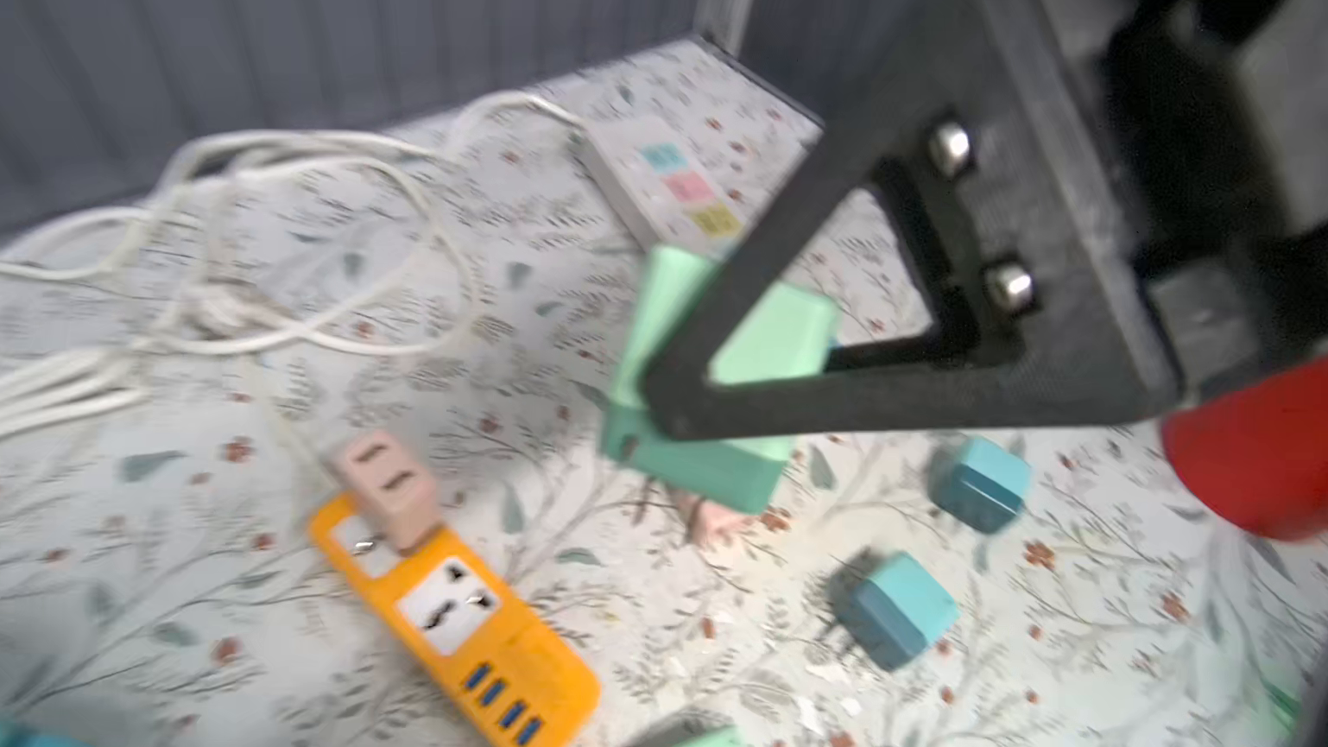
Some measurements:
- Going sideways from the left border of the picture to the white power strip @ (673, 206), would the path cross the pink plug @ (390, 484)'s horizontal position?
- yes
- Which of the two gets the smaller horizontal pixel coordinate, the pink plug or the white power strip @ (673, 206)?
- the pink plug
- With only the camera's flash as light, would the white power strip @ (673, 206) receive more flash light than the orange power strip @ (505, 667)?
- no
